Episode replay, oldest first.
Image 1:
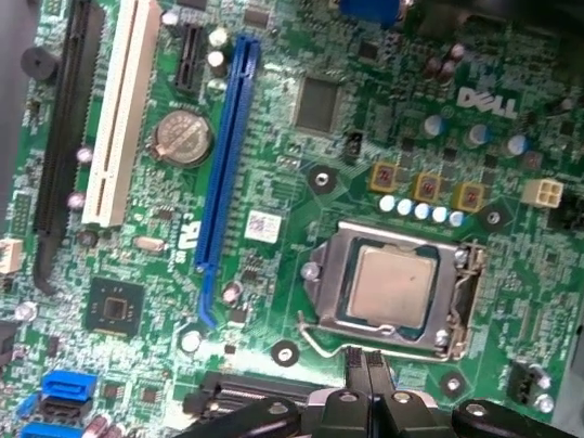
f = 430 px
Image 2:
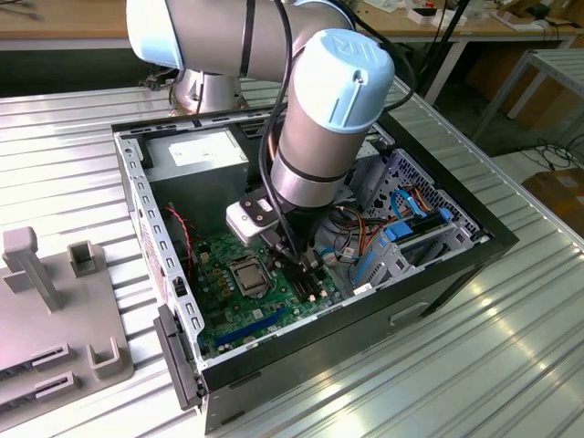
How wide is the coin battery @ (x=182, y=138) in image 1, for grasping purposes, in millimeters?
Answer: 22 millimetres
